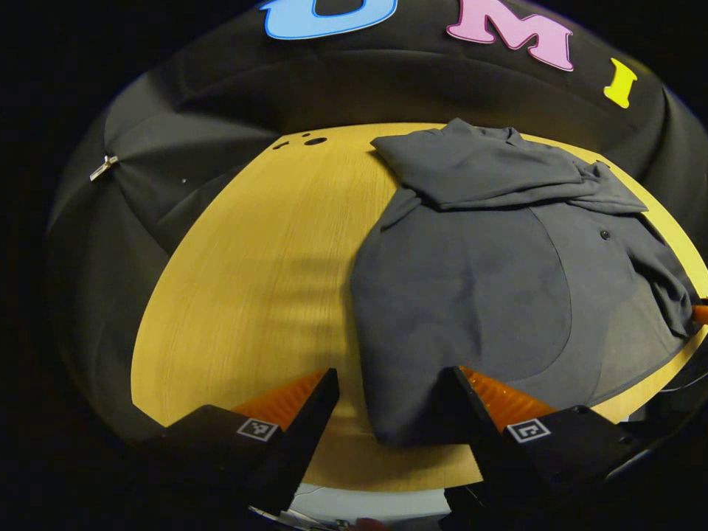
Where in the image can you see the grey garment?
(484, 295)

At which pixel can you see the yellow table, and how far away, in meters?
(248, 280), 0.222 meters

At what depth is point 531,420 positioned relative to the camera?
50mm

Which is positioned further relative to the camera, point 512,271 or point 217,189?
point 217,189

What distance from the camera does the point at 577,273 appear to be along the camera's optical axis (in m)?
0.147

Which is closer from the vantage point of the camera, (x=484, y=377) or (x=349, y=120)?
(x=484, y=377)

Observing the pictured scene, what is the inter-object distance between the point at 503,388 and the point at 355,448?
0.103m

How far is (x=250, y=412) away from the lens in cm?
8.0

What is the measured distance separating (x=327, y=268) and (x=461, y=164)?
0.744ft

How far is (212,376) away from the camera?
15.7 centimetres

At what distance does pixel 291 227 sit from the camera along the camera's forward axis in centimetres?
26.8

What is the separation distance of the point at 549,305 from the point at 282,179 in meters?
0.417

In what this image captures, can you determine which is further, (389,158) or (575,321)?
(389,158)

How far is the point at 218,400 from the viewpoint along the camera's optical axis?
0.462 feet

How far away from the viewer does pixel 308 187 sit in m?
0.330

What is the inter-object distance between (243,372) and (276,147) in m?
0.582

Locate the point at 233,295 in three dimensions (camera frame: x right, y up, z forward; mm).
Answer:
(-122, -32, 213)

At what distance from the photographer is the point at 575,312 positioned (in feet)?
0.414

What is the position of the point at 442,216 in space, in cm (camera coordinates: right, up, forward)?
(9.1, 5.9, 22.7)
